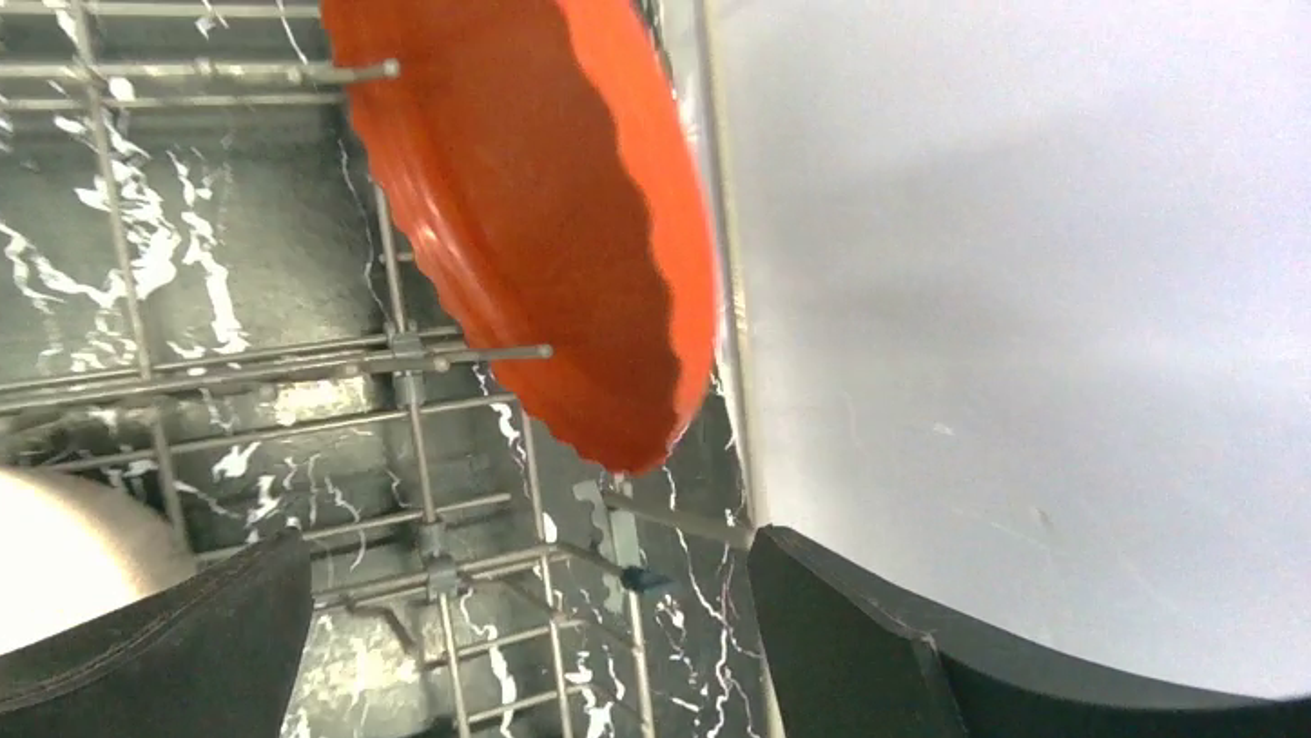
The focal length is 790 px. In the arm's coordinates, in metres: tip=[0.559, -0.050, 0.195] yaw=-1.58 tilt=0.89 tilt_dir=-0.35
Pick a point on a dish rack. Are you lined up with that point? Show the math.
Dish rack: pixel (0, 421)
Where the gripper would land, going straight down: (357, 466)
Gap right in the picture ≈ -0.125 m
Gap up in the picture ≈ 0.021 m
Picture right, in the arm's axes = (cos(yaw), sin(yaw)) = (cos(-1.58), sin(-1.58)) = (-0.009, -1.000)
Picture up, in the arm's axes = (-sin(yaw), cos(yaw)) = (1.000, -0.009)
Move = gap right * picture right + gap up * picture up = -0.125 * (-0.009, -1.000) + 0.021 * (1.000, -0.009) = (0.022, 0.125) m
New position = tip + move = (0.559, -0.050) + (0.022, 0.125) = (0.581, 0.075) m
Length of the move = sqrt(0.022^2 + 0.125^2) = 0.127 m
Lined up (within 0.02 m)? 0.127 >= 0.02, so no
